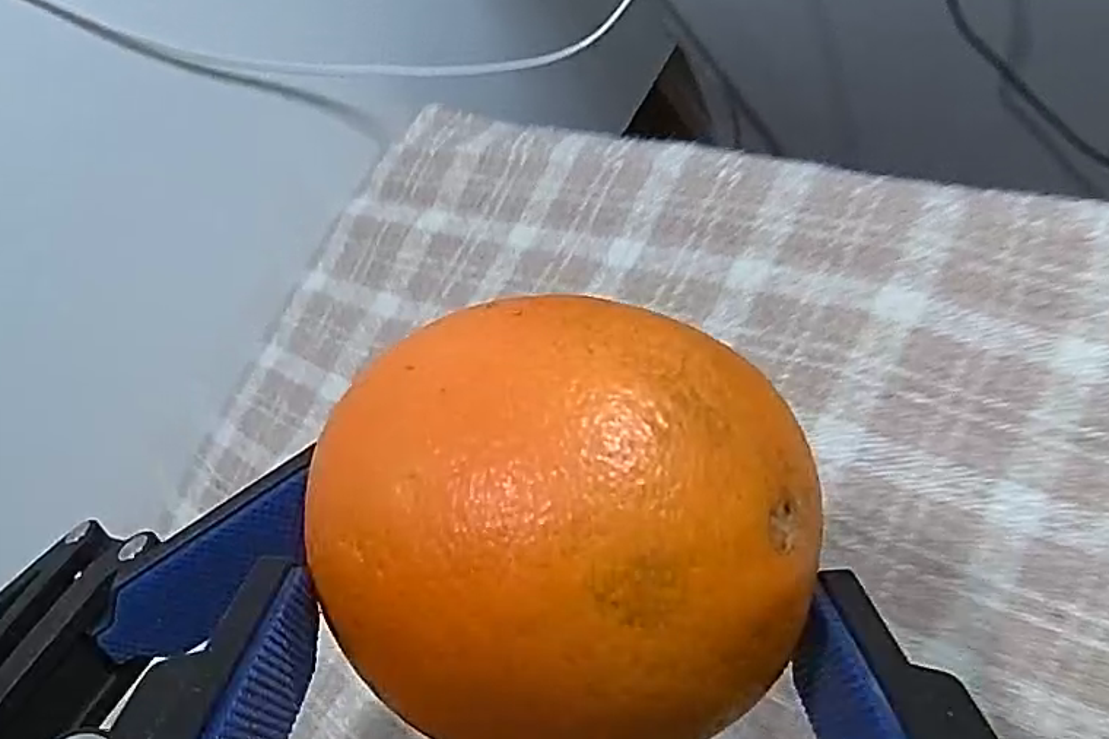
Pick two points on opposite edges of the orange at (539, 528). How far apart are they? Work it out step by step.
Actual size ≈ 6.4 cm
Endpoints: (305, 521), (821, 538)
Apparent size = √((821 - 305)² + (538 - 521)²) = 516 px
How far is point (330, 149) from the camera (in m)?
0.40
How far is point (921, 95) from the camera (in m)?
0.46
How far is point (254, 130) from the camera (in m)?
0.37
